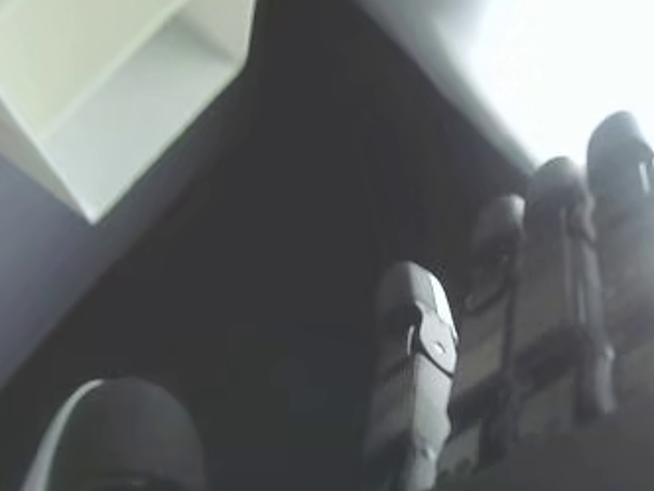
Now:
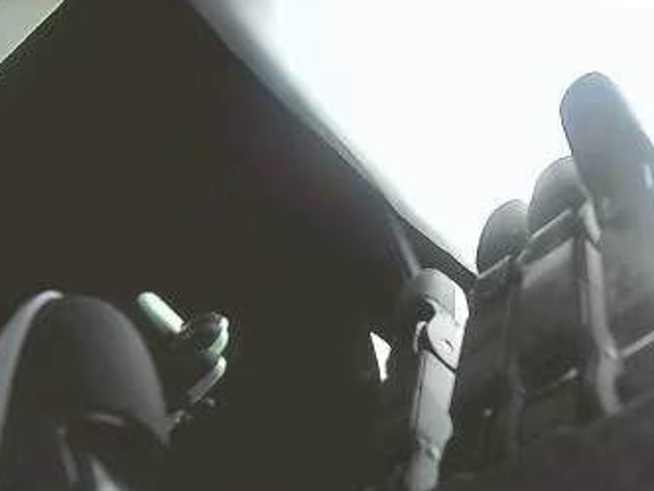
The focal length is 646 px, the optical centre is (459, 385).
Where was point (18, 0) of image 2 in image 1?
[181, 66]
